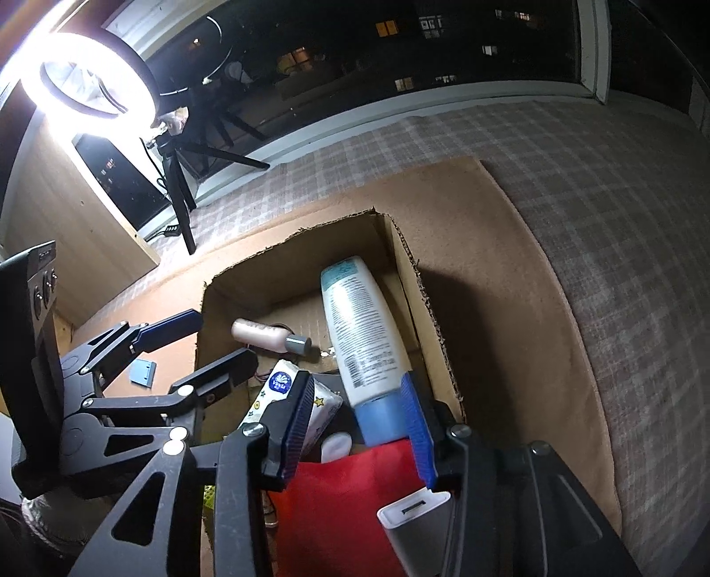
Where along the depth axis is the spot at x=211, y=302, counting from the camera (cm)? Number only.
21.2

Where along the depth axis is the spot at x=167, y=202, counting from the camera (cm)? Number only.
45.2

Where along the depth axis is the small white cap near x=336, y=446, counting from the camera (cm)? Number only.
17.4

